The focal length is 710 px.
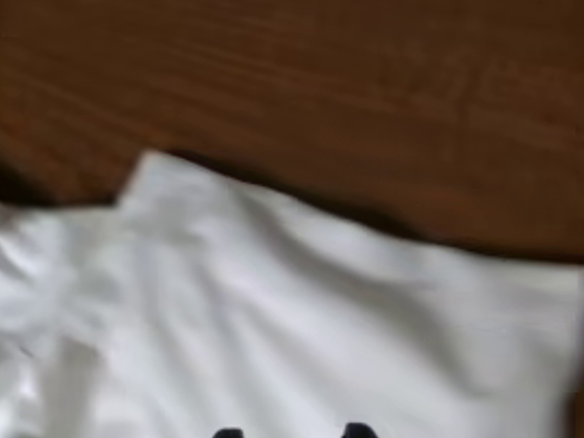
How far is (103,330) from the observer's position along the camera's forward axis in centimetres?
33.7

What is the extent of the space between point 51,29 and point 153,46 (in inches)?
2.79

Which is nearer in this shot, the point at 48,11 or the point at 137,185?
the point at 137,185

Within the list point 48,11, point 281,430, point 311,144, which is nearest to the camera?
point 281,430

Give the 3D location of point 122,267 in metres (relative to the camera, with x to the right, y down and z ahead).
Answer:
(-0.081, 0.024, 0.339)

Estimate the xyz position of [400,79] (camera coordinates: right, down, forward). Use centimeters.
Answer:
(4.9, -6.3, 32.0)

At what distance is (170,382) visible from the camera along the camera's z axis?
1.056ft

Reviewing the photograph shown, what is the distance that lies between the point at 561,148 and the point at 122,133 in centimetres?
21.3

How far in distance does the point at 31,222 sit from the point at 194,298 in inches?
3.86

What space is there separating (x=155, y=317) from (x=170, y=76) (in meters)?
0.124

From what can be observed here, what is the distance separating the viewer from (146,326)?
331mm

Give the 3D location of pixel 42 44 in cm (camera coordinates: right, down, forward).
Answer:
(-14.1, -9.9, 39.8)

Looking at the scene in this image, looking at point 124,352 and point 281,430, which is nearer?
point 281,430

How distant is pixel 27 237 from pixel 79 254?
28 mm

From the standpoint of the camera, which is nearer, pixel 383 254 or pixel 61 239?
pixel 383 254

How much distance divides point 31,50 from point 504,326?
0.296 m

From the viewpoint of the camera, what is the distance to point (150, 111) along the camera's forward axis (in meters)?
0.362

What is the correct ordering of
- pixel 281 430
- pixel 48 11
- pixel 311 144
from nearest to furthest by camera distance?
pixel 281 430, pixel 311 144, pixel 48 11

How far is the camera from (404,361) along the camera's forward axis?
0.289 meters

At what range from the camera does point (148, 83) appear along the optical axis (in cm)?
36.7

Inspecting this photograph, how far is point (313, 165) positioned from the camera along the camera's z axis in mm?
325

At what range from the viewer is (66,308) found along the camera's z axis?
1.122 ft

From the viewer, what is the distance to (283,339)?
30.9cm
